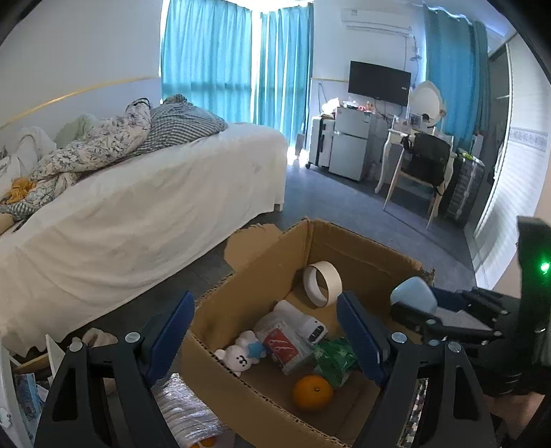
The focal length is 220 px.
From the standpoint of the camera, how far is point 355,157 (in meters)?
2.219

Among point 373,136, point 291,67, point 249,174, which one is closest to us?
point 249,174

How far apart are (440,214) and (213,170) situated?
2.220 m

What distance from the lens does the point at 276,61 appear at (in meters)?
2.606

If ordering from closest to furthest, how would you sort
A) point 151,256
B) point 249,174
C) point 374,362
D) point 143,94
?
1. point 374,362
2. point 151,256
3. point 249,174
4. point 143,94

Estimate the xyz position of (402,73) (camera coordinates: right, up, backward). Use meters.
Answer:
(1.431, 1.683, -1.677)

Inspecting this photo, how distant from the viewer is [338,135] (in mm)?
2200

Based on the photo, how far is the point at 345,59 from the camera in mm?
2021

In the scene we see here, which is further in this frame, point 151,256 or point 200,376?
point 151,256

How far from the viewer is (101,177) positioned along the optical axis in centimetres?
66.3

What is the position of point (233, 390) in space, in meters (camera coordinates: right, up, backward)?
(-0.035, -0.145, -0.147)

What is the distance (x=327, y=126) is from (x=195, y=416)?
2587 mm

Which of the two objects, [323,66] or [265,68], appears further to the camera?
[265,68]

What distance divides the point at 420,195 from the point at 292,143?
1921mm

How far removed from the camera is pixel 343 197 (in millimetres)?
1960

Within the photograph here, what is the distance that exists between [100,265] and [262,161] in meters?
0.984

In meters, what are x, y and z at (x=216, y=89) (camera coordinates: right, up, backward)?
(-0.768, 1.828, -2.456)

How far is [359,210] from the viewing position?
1769mm

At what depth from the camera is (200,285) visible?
920mm

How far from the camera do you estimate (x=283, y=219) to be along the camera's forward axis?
1577mm

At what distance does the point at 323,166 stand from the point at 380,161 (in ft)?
2.328

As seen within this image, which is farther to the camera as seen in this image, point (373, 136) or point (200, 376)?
point (373, 136)

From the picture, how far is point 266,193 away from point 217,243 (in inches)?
17.93
